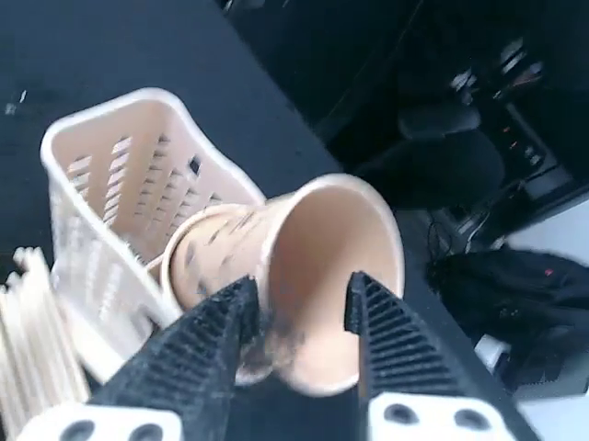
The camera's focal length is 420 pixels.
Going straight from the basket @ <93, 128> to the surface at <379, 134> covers 52.1 cm.
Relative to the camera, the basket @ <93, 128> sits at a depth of 20.1 cm.
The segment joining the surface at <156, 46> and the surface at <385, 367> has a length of 41.2 cm.
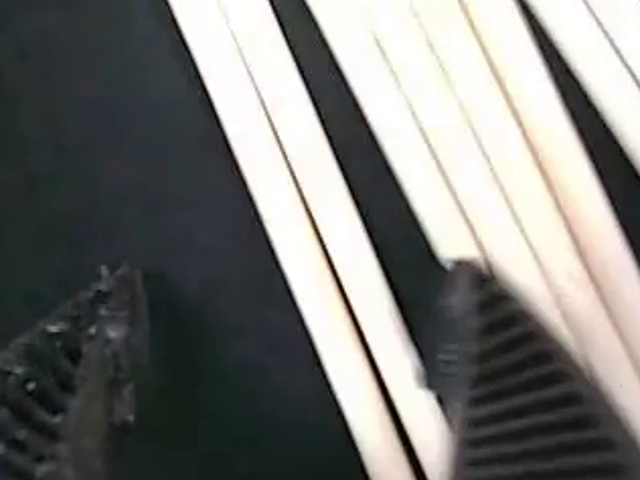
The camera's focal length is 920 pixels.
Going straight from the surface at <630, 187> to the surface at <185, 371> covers 6.7 cm.
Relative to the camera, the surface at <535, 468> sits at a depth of 9.5 cm.
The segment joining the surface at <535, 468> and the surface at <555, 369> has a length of 1.6 cm.
